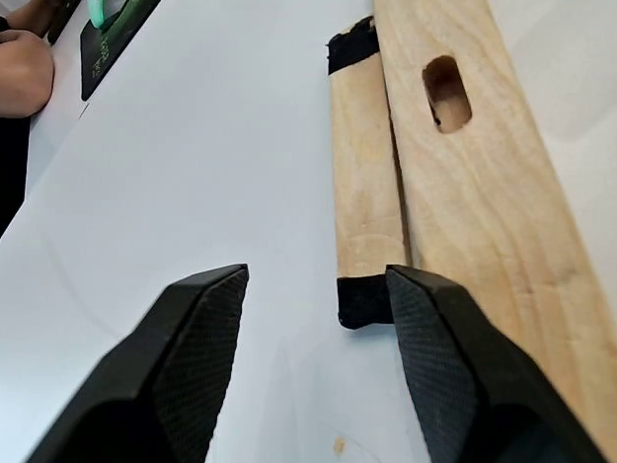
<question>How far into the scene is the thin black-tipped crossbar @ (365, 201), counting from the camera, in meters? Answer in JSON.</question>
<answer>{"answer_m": 0.113}</answer>
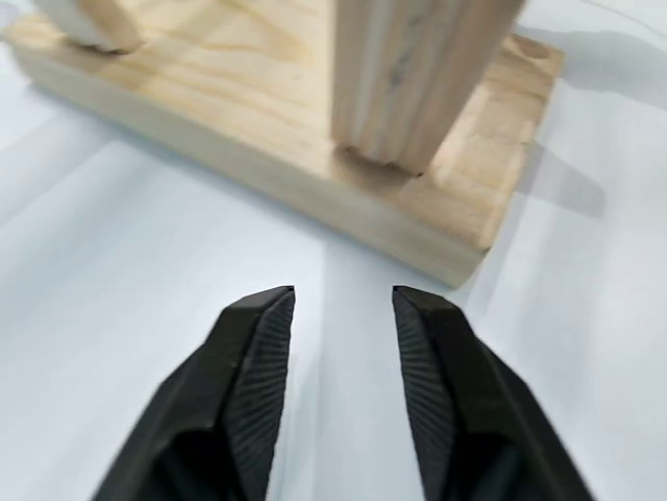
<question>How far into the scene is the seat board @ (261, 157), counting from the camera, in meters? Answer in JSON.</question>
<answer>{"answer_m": 0.139}</answer>
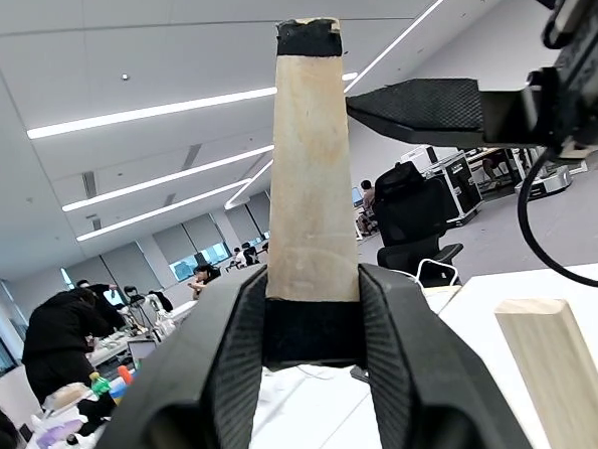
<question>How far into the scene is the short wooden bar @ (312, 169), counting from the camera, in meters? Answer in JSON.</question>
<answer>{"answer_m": 0.107}</answer>
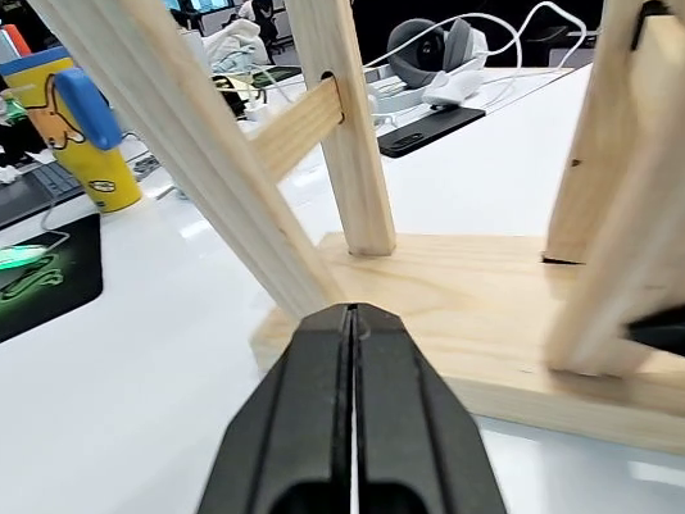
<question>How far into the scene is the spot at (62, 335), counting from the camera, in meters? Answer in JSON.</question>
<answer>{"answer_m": 0.357}</answer>
